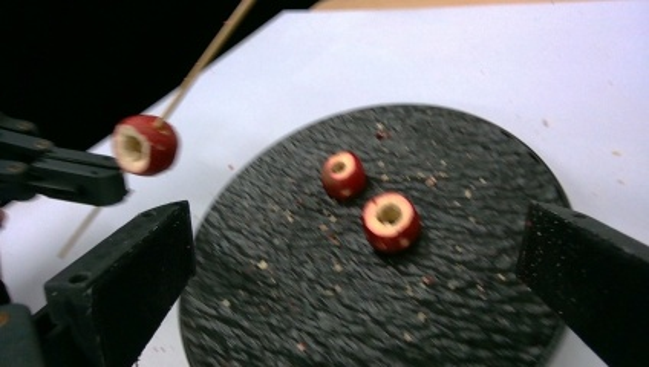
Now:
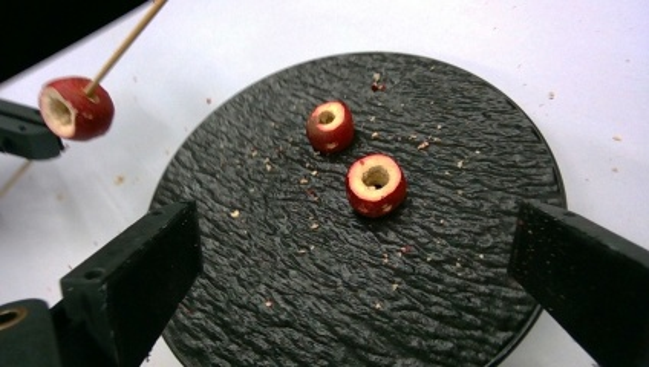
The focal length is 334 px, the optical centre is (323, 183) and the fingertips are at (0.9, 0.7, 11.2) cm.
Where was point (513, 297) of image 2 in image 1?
[539, 313]
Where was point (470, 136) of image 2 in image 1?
[473, 168]
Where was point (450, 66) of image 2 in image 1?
[446, 109]
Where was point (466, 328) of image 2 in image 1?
[497, 348]
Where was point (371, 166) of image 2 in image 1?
[383, 204]
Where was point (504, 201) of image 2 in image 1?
[515, 222]
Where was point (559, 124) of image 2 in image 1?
[557, 147]
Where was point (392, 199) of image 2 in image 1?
[407, 232]
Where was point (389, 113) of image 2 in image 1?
[396, 157]
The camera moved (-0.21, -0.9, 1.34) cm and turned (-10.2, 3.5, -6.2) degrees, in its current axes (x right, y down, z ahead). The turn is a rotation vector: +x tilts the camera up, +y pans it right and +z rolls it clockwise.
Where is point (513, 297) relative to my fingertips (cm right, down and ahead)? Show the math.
Match in image 1: (539, 313)
Lens distortion: small
Without the rotation = (539, 313) rotated by (10.2, -3.5, 6.2) degrees = (490, 264)
Parallax in y = 264 − 297 = -33 px
Pixels from centre = 264 − 183 = 81 px
Depth = (focal length × move down − pixels from centre × move ahead) / parallax = (334 × (-0.9) − 81 × 1.34) / (-33) = (-300.6 − 108.54) / (-33) = -409.14 / (-33) = 12.4 cm
Right of the camera = (x − centre x) × depth / focal length = (513 − 323) × 12.4 / 334 = 7.1 cm
Down from the camera = (y − centre y) × depth / focal length = (297 − 183) × 12.4 / 334 = 4.2 cm
Offset = (right, down, depth) − fingertips = (7.1, 4.2, 12.4) − (0.9, 0.7, 11.2) = (6.2, 3.5, 1.2) cm
If I closed now, would that point be between the fingertips? no
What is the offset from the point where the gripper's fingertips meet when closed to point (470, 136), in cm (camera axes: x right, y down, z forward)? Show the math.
Match in image 1: (473, 168)
Lens distortion: small, but the point shifts too little to triangulate reliably
Depth ≈ 17.6 cm
Right of the camera = (x − centre x) × depth / focal length = (470 − 323) × 17.6 / 334 = 7.7 cm
Down from the camera = (y − centre y) × depth / focal length = (136 − 183) × 17.6 / 334 = -2.5 cm
Offset = (right, down, depth) − fingertips = (7.7, -2.5, 17.6) − (0.9, 0.7, 11.2) = (6.8, -3.2, 6.4) cm
If I closed now, would that point be between the fingertips? no
